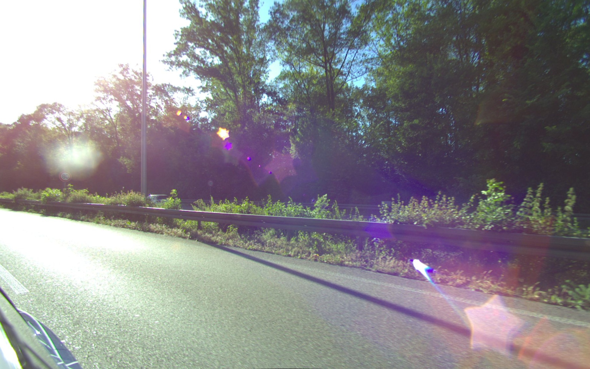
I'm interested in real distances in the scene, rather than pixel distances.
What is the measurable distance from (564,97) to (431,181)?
8.31 meters

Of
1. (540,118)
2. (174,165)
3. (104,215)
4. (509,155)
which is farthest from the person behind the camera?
(174,165)

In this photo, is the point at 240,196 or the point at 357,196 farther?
the point at 240,196

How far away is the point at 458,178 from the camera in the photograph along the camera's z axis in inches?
812

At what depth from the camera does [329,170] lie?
26.5 metres

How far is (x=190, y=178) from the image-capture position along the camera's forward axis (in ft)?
131

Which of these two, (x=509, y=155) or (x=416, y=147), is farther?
(x=416, y=147)

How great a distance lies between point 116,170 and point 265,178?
3432 cm

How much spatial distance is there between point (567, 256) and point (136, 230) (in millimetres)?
11795

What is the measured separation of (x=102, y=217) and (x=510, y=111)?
2286 centimetres

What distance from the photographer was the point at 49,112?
2867 inches

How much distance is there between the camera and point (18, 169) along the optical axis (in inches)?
3093

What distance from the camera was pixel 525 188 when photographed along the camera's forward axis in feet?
58.6

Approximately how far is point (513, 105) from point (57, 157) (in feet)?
301

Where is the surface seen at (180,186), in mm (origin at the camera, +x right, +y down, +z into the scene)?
(-14635, 411, 40798)

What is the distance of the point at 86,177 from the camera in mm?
55449

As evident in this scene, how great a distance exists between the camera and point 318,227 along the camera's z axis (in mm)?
6907

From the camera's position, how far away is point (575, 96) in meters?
19.1

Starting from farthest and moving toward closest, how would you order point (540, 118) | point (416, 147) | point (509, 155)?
point (416, 147), point (509, 155), point (540, 118)

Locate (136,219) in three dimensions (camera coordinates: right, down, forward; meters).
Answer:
(-6.48, 1.47, 12.89)

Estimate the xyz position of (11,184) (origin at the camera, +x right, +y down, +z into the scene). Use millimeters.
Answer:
(-70279, 157, 77204)

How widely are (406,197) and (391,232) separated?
1751cm

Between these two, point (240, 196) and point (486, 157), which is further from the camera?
point (240, 196)
